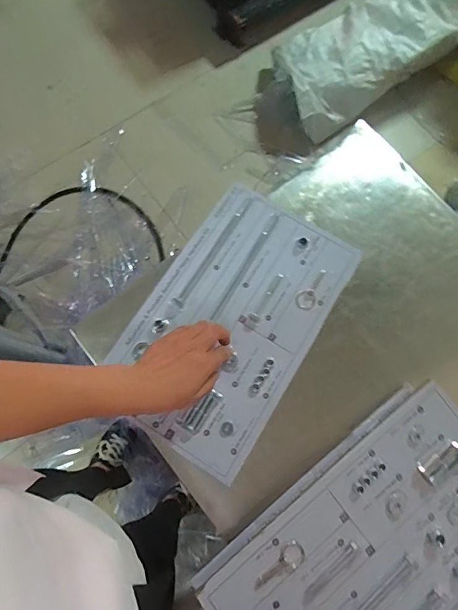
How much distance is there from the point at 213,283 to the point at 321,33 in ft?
5.63

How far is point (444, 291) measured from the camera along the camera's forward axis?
2.225 feet

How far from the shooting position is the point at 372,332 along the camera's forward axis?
0.64 m

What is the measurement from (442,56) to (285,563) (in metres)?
2.21

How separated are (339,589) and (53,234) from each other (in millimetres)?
1550

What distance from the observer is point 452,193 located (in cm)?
177.0

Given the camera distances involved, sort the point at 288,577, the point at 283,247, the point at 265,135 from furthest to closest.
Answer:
the point at 265,135
the point at 283,247
the point at 288,577

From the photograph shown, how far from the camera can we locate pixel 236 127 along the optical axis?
1.82 metres

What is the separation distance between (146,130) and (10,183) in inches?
23.96

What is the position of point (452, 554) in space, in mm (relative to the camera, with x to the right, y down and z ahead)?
(293, 327, 538)

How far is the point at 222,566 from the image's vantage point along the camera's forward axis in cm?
50.8

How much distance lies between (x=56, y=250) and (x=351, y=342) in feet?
4.42

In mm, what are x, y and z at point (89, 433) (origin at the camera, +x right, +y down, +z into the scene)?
(-466, 429, 1366)

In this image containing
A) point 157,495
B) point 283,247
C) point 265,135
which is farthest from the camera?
point 265,135

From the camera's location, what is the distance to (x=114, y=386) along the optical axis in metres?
0.45

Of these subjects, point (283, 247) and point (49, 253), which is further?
point (49, 253)

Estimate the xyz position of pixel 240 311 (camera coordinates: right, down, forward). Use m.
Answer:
(0.018, 0.010, 0.635)

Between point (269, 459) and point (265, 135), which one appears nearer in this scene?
point (269, 459)

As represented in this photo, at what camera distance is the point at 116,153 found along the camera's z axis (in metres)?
1.77

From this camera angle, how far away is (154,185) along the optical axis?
1.71 meters

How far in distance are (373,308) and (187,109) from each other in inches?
62.21

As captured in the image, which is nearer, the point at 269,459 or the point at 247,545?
the point at 247,545

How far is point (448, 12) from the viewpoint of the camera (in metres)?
1.73
